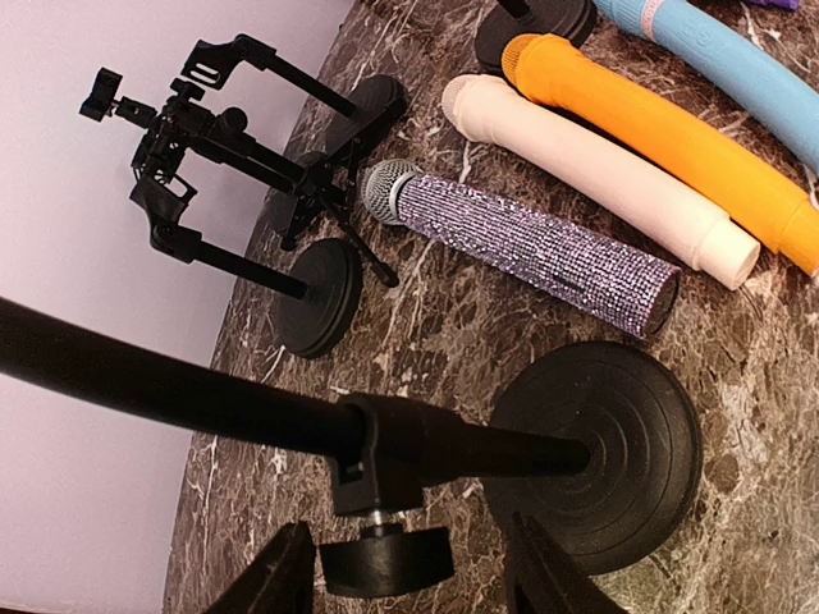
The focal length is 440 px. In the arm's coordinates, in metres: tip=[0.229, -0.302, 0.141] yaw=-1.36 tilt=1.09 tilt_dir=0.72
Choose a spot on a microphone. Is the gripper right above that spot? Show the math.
Microphone: pixel (602, 275)
Going straight down, the gripper lands at: (586, 514)
Gap right in the image ≈ 0.030 m
Gap up in the image ≈ 0.099 m
Image right, in the arm's axes = (cos(yaw), sin(yaw)) = (cos(-1.36), sin(-1.36)) = (0.209, -0.978)
Image up, in the arm's axes = (-sin(yaw), cos(yaw)) = (0.978, 0.209)
Move = gap right * image right + gap up * image up = 0.030 * (0.209, -0.978) + 0.099 * (0.978, 0.209) = (0.103, -0.009) m
Target = tip + move = (0.229, -0.302) + (0.103, -0.009) = (0.332, -0.311) m
Distance to move = sqrt(0.103^2 + (-0.009)^2) = 0.103 m
Lined up (within 0.02 m)? 0.103 >= 0.02, so no
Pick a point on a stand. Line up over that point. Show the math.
Stand: pixel (570, 19)
Going straight down, the gripper lands at: (586, 514)
Gap right in the image ≈ 0.071 m, after correcting for the viewing angle (in raw pixels, the point is left of the landing spot)
Gap up in the image ≈ 0.309 m
Image right, in the arm's axes = (cos(yaw), sin(yaw)) = (cos(-1.36), sin(-1.36)) = (0.209, -0.978)
Image up, in the arm's axes = (-sin(yaw), cos(yaw)) = (0.978, 0.209)
Move = gap right * image right + gap up * image up = 0.071 * (0.209, -0.978) + 0.309 * (0.978, 0.209) = (0.317, -0.005) m
Target = tip + move = (0.229, -0.302) + (0.317, -0.005) = (0.546, -0.307) m
Distance to move = sqrt(0.317^2 + (-0.005)^2) = 0.317 m
Lined up to begin with (within 0.02 m)? 0.317 >= 0.02, so no
